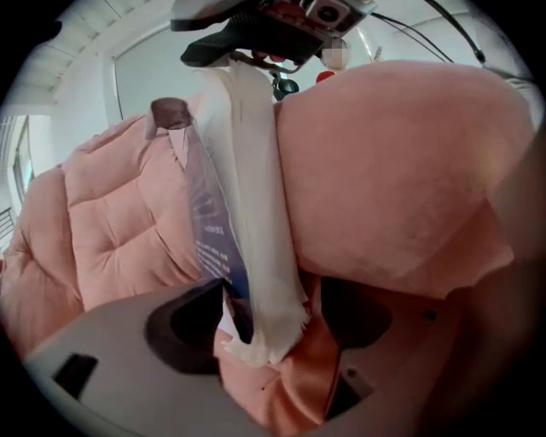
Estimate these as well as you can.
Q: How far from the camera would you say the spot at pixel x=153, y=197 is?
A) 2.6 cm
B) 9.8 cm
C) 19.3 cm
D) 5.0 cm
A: C
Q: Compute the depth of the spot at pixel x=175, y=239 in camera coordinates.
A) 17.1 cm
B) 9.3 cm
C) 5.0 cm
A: A
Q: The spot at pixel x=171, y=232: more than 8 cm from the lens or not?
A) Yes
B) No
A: A
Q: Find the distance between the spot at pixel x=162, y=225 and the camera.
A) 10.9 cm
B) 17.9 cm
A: B
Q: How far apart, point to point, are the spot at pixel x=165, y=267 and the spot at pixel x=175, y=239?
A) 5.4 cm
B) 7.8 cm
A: A
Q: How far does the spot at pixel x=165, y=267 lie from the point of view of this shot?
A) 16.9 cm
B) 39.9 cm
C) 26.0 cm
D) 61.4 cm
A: A
